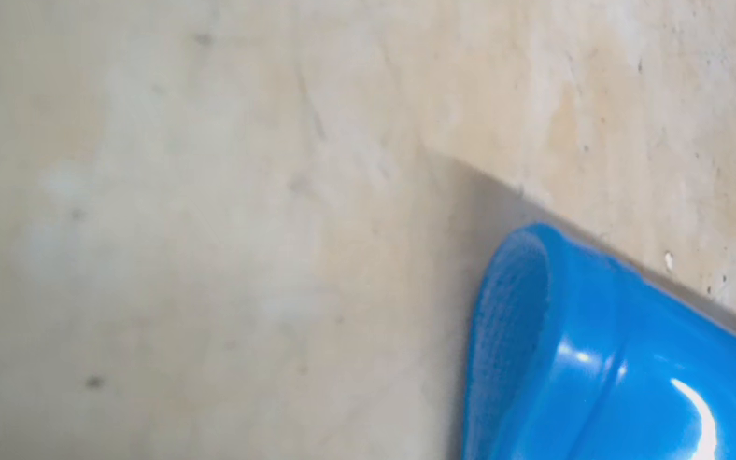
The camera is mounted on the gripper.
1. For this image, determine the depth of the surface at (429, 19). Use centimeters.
Roughly 8.9 centimeters.
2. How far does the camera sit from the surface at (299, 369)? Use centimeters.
Roughly 7.2 centimeters from the viewpoint.
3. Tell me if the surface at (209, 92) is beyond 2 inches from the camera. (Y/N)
Y
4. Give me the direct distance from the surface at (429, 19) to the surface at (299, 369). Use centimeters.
About 4.7 centimeters apart.
